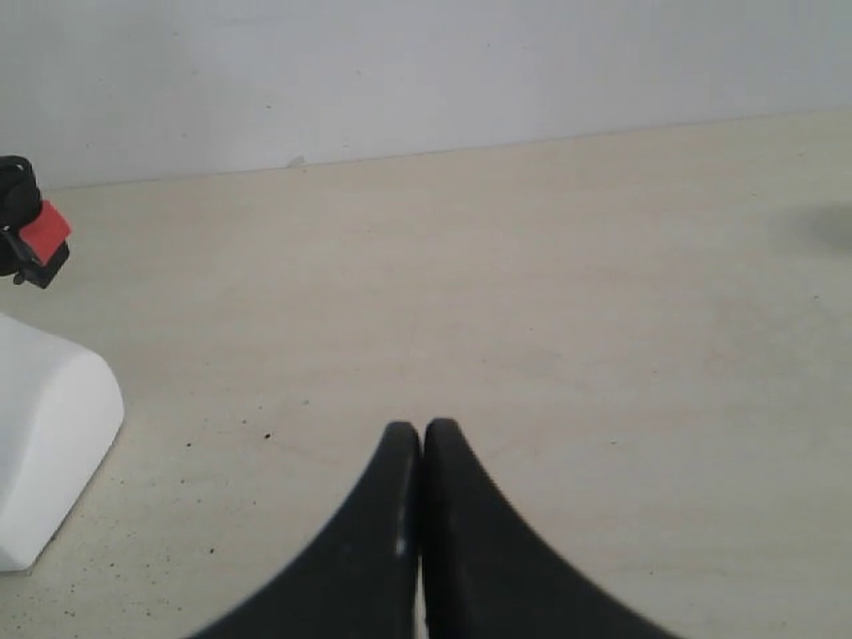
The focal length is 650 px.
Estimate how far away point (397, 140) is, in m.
0.665
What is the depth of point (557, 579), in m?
0.070
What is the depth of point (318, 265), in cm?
52.9
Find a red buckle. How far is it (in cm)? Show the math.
Pixel: (45, 233)
Edge pixels: (30, 250), (59, 215)
Span in pixels = √((59 − 30)² + (250 − 215)²) = 45 px
True span ≈ 2.2 cm
Depth = focal length × true span / span in pixels = 650 × 2.2 / 45 = 31.8 cm
